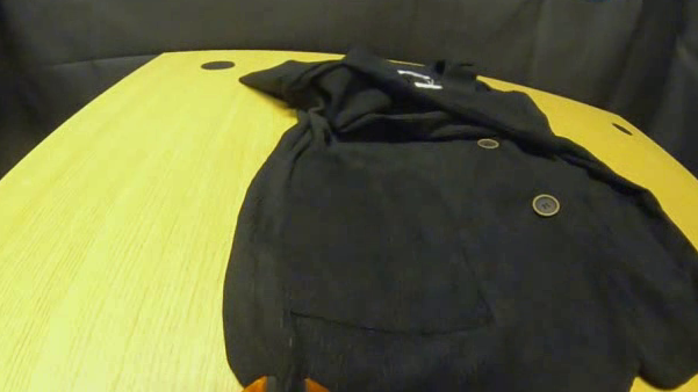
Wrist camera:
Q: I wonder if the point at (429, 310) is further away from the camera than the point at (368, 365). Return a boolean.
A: True
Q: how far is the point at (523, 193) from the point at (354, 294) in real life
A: Around 170 millimeters.
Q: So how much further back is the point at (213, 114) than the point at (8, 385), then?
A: Around 251 millimeters.
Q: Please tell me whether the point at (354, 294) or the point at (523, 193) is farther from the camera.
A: The point at (523, 193).
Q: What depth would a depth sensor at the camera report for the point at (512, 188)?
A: Around 265 millimeters.
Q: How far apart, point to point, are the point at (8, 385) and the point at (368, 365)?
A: Around 171 millimeters.
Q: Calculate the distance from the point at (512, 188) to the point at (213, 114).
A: Around 283 millimeters.
